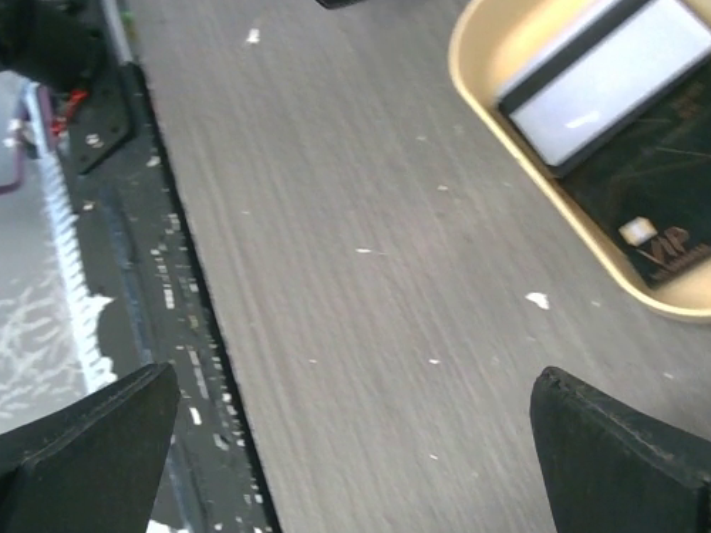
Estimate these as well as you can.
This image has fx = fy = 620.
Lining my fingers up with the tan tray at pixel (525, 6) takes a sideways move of 3.4 inches right.
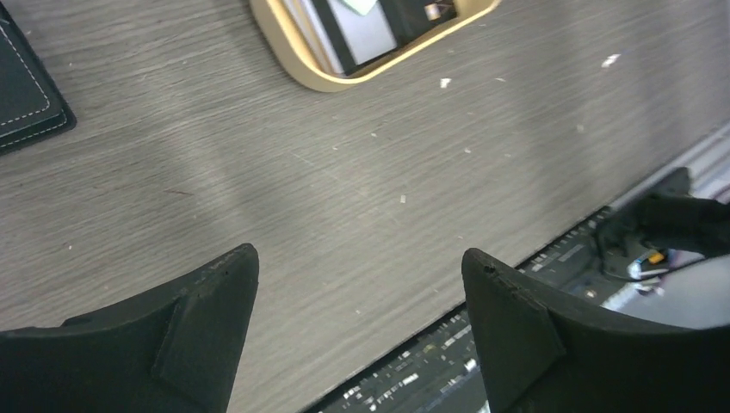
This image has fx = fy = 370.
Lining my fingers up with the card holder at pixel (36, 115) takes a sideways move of 6.3 inches left.
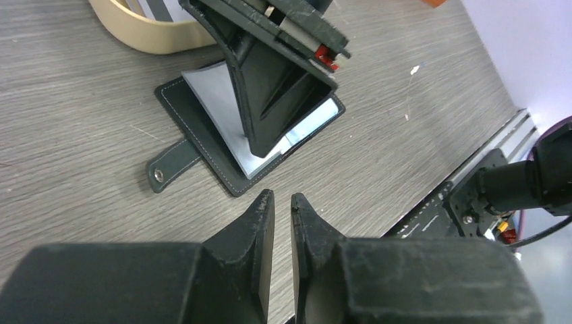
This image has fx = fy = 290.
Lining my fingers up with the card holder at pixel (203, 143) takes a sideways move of 2.4 inches left.
